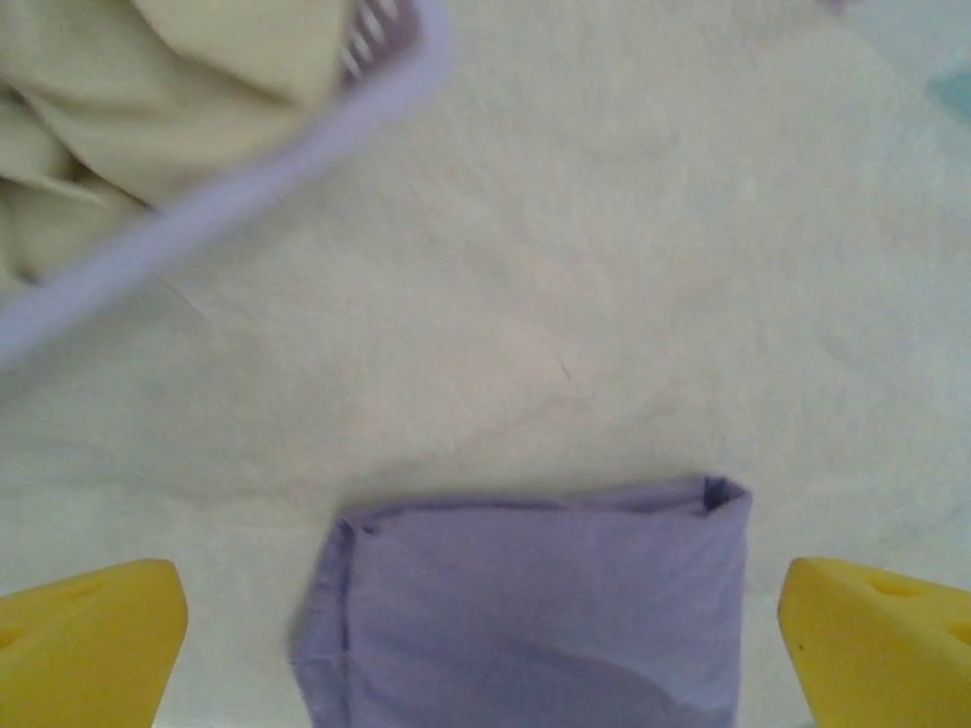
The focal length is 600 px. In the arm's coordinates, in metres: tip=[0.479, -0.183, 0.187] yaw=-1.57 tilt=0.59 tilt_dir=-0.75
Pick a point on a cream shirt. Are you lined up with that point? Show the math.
Cream shirt: pixel (137, 106)
Spot straight below the gripper: (309, 440)
Offset right in the image: about -0.054 m
Offset up in the image: about 0.104 m
Image right, in the arm's axes = (cos(yaw), sin(yaw)) = (cos(-1.57), sin(-1.57)) = (0.001, -1.000)
Image up, in the arm's axes = (-sin(yaw), cos(yaw)) = (1.000, 0.001)
Move = offset right * image right + offset up * image up = -0.054 * (0.001, -1.000) + 0.104 * (1.000, 0.001) = (0.104, 0.054) m
New position = tip + move = (0.479, -0.183) + (0.104, 0.054) = (0.583, -0.129) m
Length of the move = sqrt(0.104^2 + 0.054^2) = 0.117 m
Lined up (within 0.02 m)? 0.117 >= 0.02, so no
